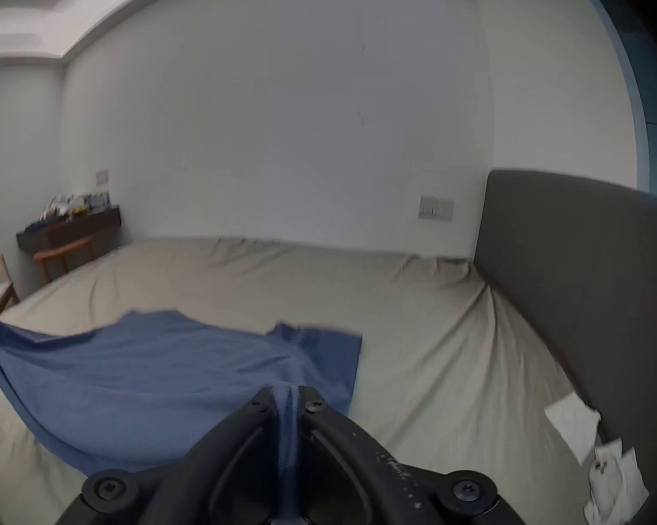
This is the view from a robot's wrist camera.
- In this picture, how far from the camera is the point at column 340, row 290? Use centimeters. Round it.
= 78
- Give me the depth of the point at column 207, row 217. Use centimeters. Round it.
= 126
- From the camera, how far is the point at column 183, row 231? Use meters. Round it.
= 1.31
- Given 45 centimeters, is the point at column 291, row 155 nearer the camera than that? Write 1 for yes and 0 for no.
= 0
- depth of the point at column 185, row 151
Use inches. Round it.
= 44
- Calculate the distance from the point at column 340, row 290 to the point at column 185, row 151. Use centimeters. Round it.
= 116
